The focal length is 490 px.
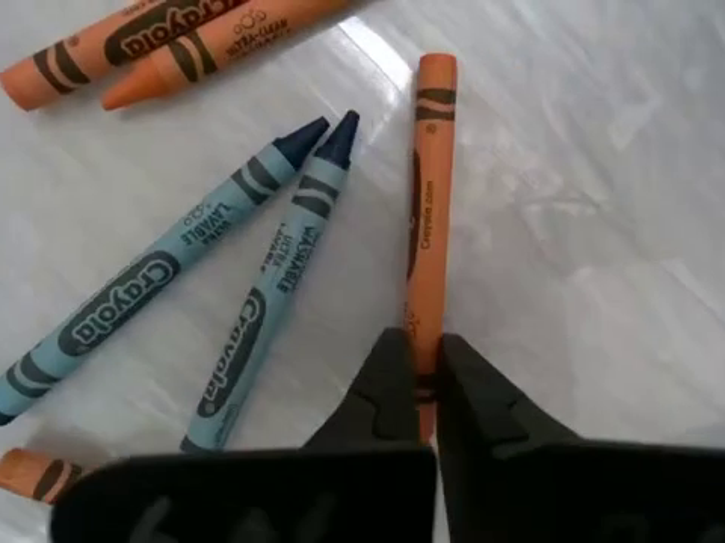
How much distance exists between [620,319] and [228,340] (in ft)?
0.299

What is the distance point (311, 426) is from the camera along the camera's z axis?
0.368 feet

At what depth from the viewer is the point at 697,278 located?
4.52 inches

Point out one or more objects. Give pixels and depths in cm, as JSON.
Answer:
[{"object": "orange crayon", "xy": [426, 211], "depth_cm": 10.2}]

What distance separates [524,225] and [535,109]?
0.086ft

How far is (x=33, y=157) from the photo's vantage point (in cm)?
10.3

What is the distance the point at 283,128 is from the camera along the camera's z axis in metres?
0.106

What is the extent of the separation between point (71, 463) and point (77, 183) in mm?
60

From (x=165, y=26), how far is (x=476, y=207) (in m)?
0.074

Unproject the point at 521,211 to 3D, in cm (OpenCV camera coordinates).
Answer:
(3.6, -1.4, 11.1)

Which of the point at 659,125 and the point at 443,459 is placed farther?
the point at 659,125

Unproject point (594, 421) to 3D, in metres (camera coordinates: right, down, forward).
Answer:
(0.056, 0.036, 0.116)

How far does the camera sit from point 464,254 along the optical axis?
0.111m

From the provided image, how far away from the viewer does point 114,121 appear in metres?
0.104

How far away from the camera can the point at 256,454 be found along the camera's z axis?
0.037 meters

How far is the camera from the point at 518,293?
0.369 ft

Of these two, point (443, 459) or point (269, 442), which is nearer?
point (443, 459)
